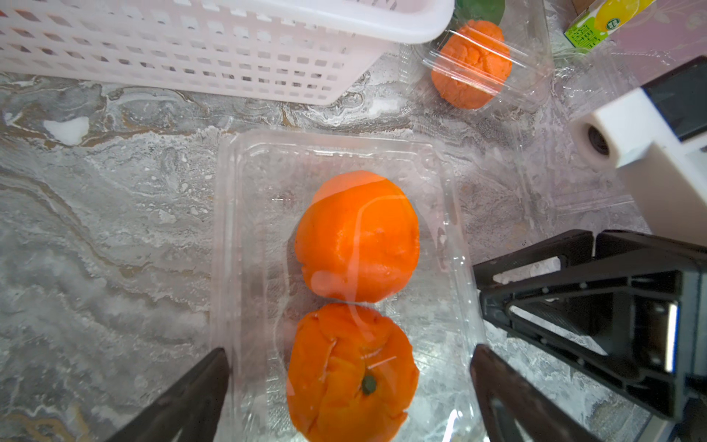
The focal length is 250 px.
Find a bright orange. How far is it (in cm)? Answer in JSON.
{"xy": [354, 373], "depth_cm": 10.8}
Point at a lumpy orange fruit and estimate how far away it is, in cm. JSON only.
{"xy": [465, 51], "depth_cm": 21.2}
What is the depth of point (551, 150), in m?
0.298
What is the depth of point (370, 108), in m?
0.229
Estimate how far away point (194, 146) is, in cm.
17.3
